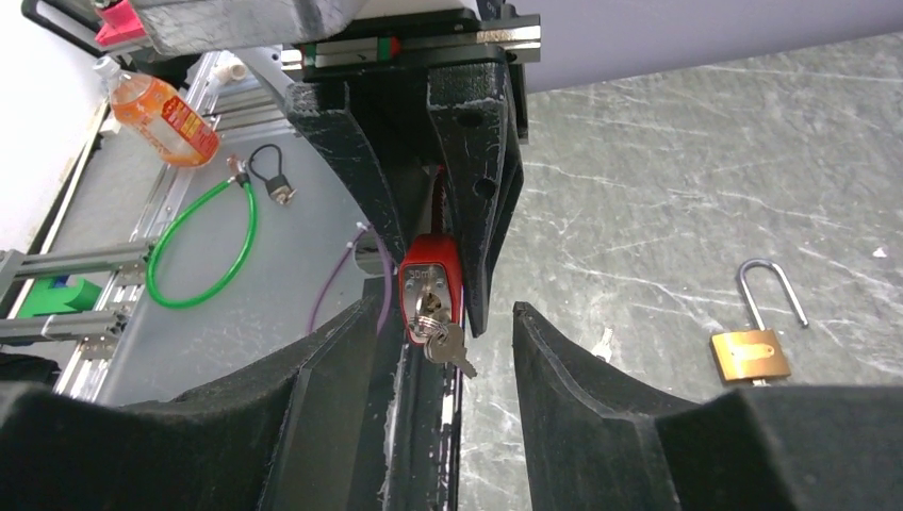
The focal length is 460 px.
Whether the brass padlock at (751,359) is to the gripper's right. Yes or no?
Yes.

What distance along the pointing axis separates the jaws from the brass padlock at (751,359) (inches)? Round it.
It's 5 inches.

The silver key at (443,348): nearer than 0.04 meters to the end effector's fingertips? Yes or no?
Yes.

